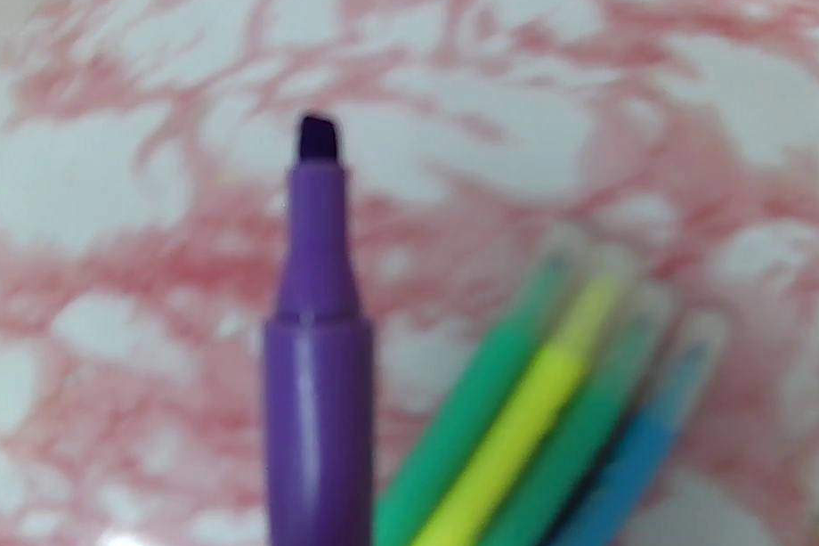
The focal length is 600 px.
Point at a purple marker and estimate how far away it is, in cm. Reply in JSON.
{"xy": [318, 335], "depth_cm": 7.0}
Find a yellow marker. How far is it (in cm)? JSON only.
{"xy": [560, 366], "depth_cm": 15.2}
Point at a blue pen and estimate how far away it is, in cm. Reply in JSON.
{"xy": [651, 433], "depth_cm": 14.2}
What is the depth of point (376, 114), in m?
0.197
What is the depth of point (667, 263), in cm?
16.0
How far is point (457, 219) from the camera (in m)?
0.182
